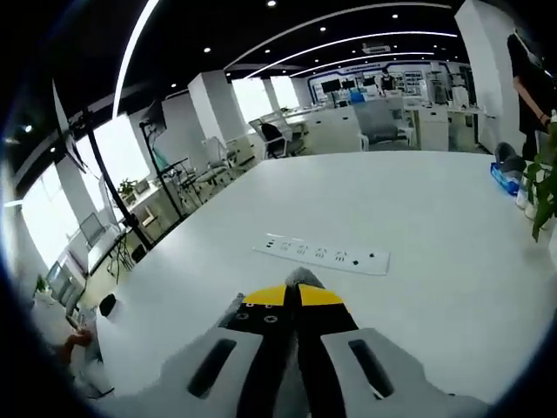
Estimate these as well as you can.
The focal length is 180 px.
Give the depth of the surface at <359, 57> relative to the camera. 461 centimetres
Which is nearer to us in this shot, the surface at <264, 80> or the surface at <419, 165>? the surface at <419, 165>
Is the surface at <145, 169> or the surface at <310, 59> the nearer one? the surface at <145, 169>
